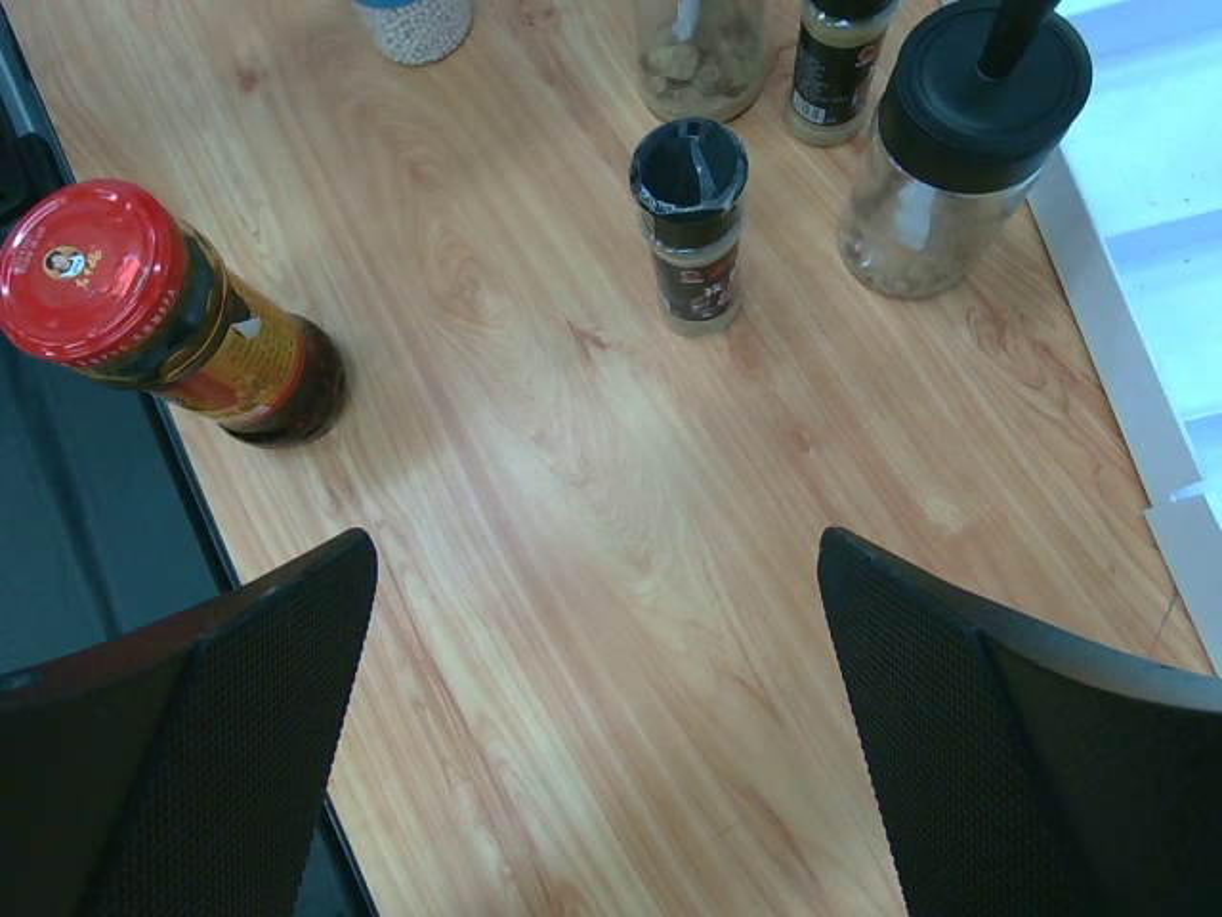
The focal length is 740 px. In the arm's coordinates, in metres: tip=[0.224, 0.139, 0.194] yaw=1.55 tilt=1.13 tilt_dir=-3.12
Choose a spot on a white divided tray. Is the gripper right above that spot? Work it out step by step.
White divided tray: pixel (1127, 201)
Spot straight below the gripper: (647, 610)
Gap right in the image ~ 0.222 m
Gap up in the image ~ 0.178 m
Image right, in the arm's axes = (cos(yaw), sin(yaw)) = (cos(1.55), sin(1.55)) = (0.021, 1.000)
Image up, in the arm's axes = (-sin(yaw), cos(yaw)) = (-1.000, 0.021)
Move = gap right * image right + gap up * image up = 0.222 * (0.021, 1.000) + 0.178 * (-1.000, 0.021) = (-0.173, 0.226) m
Target = tip + move = (0.224, 0.139) + (-0.173, 0.226) = (0.051, 0.365) m
Distance to move = sqrt((-0.173)**2 + 0.226**2) = 0.285 m
Lined up (within 0.02 m)? 0.285 >= 0.02, so no
